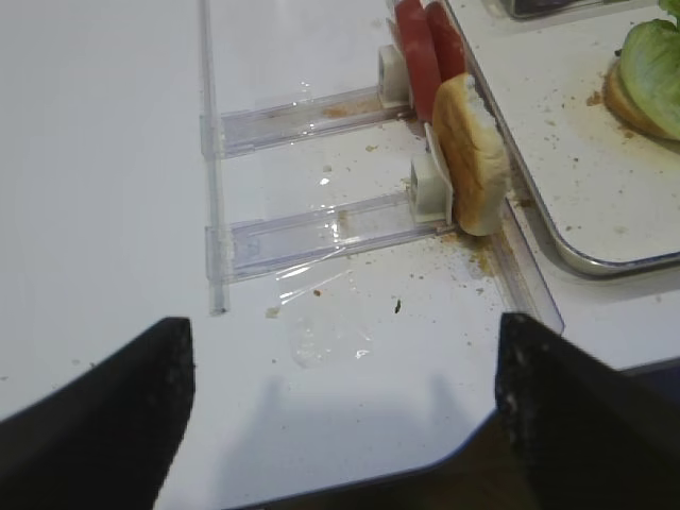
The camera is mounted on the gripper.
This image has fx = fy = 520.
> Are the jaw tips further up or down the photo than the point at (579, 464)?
up
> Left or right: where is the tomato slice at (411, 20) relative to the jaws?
right
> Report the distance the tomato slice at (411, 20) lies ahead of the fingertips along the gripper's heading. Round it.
approx. 10 inches
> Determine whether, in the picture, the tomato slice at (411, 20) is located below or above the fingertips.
above
